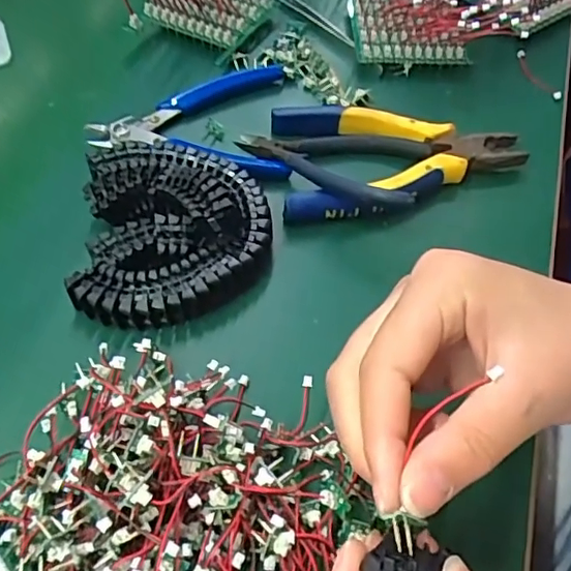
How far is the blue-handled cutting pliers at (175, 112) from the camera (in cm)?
36.5
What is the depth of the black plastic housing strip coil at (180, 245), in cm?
30.4
